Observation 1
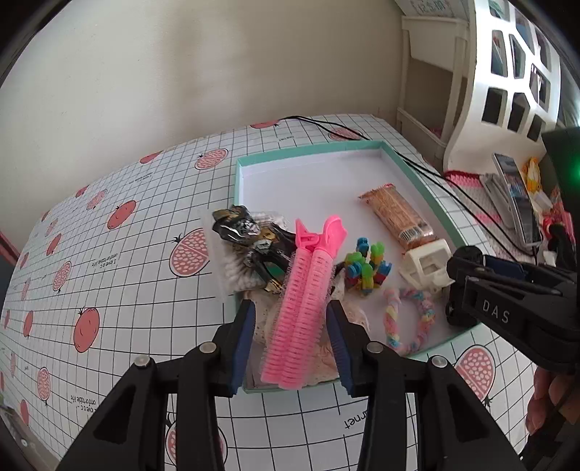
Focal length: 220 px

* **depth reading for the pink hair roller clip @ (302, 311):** 0.115m
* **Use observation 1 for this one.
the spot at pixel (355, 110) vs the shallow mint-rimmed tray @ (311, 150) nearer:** the shallow mint-rimmed tray @ (311, 150)
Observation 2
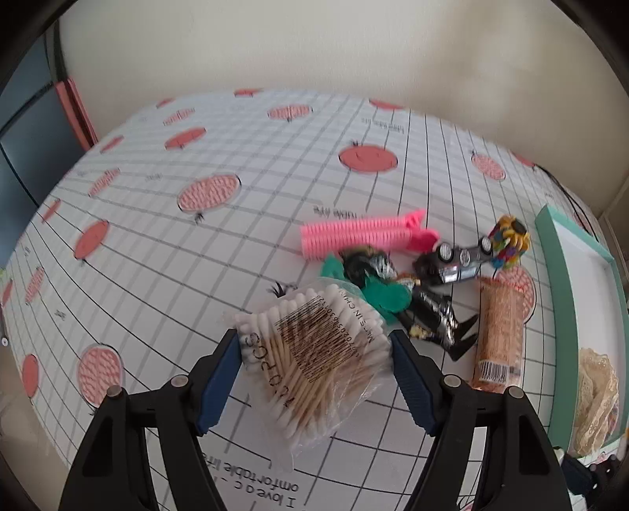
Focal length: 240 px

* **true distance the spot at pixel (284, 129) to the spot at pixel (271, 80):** 0.281m
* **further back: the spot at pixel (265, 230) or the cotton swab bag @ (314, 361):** the spot at pixel (265, 230)
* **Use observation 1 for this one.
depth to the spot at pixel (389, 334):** 0.167m
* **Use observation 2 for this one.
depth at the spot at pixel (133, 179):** 0.260m
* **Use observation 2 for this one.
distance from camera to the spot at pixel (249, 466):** 0.111m
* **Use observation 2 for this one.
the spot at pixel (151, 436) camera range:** 0.113m
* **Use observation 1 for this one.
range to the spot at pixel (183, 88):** 0.381m
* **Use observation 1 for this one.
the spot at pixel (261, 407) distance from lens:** 0.148m
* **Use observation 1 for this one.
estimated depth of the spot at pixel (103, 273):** 0.245m
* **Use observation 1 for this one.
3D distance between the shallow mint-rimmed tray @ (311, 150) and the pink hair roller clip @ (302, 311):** 0.265m
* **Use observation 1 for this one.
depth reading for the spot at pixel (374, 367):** 0.066m
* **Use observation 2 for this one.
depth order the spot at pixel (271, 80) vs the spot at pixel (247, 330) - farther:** the spot at pixel (271, 80)
